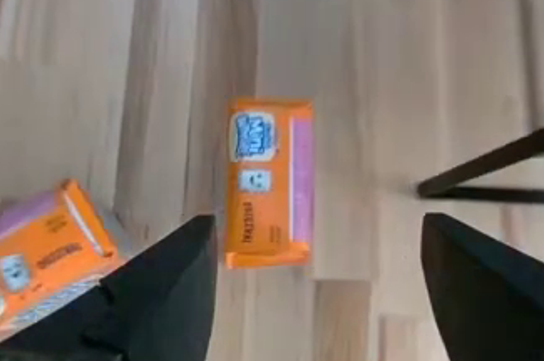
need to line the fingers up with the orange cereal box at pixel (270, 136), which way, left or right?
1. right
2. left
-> 2.
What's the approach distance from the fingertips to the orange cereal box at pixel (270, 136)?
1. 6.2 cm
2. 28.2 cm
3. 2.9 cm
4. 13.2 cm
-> 4.
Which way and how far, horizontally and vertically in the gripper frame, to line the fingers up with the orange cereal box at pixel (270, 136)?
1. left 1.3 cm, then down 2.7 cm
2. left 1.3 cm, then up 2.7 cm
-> 1.
